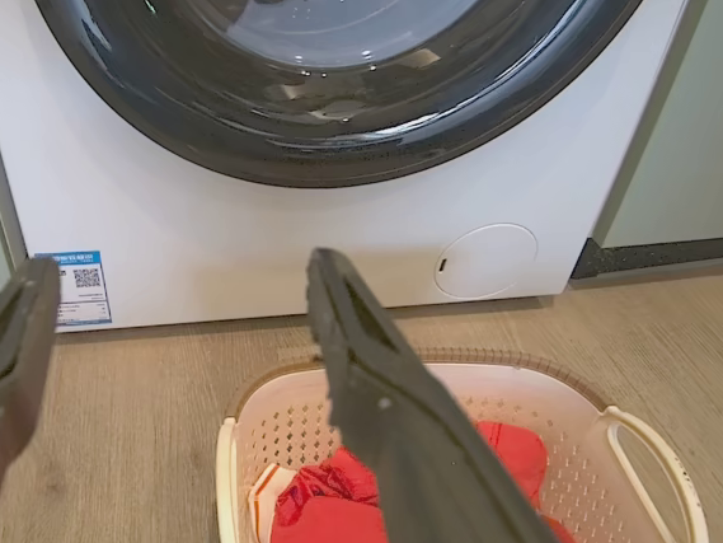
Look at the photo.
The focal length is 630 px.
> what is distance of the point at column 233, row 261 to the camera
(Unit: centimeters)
64.9 centimeters
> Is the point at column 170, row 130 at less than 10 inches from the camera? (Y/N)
N
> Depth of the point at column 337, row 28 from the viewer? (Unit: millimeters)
516 millimeters
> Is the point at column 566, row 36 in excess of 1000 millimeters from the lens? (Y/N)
N
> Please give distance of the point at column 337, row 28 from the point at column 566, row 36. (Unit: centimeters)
17.9 centimeters
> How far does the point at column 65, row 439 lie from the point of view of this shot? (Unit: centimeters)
60.4 centimeters
